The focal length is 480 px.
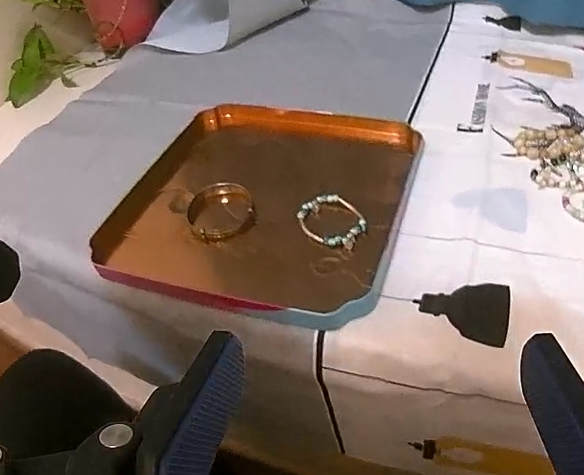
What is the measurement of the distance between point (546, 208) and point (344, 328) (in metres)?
0.205

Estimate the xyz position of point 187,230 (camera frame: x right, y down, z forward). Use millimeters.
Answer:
(-92, -6, 416)

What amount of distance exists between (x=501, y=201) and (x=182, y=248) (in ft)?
0.897

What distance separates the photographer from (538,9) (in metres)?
0.612

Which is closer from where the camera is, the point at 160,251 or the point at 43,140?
the point at 160,251

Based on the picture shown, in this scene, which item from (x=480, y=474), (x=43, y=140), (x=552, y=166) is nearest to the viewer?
(x=480, y=474)

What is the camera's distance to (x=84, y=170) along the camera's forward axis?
1.679 ft

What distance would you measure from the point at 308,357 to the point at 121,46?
0.669 m

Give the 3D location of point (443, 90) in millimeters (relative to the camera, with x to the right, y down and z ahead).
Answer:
(178, -176, 539)

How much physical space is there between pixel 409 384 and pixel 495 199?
183mm

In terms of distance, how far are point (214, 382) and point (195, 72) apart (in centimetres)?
63.6

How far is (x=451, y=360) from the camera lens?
0.286 meters

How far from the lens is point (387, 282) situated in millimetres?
340

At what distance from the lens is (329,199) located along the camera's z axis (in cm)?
41.2

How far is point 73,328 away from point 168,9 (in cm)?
54.3

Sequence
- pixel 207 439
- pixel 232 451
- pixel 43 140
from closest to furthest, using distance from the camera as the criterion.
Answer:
pixel 207 439, pixel 43 140, pixel 232 451

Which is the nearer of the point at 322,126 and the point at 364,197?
the point at 364,197

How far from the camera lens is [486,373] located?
0.906 ft

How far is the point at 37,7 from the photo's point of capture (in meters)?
0.719

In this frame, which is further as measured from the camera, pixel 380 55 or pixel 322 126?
pixel 380 55

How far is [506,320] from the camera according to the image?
0.298 metres

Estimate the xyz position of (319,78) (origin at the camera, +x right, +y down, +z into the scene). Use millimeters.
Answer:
(32, -203, 597)

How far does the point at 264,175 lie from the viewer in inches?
17.95
